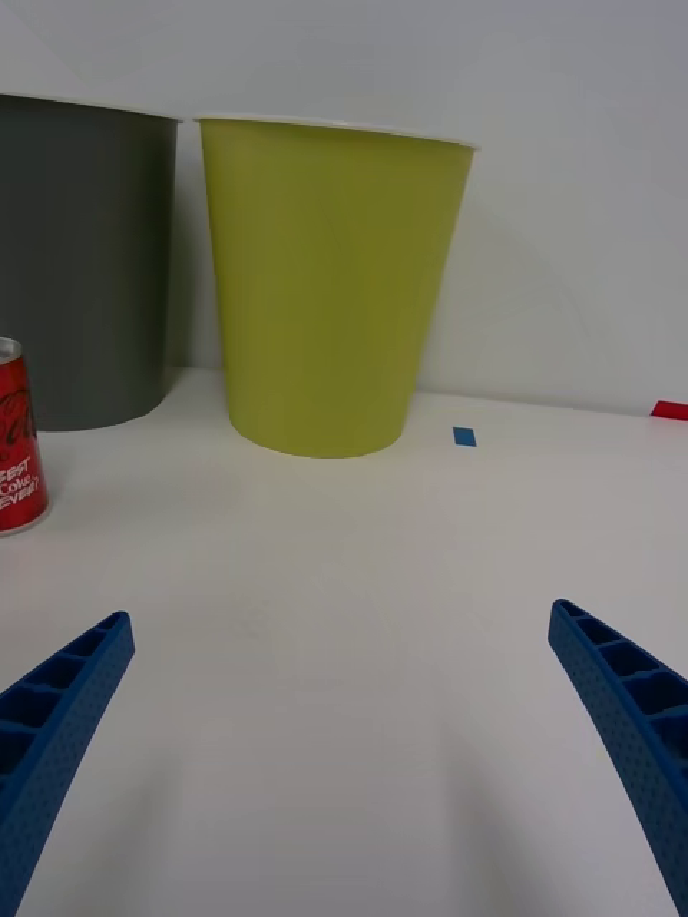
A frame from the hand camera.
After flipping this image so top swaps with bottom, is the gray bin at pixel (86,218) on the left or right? left
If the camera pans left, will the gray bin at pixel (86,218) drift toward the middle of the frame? yes
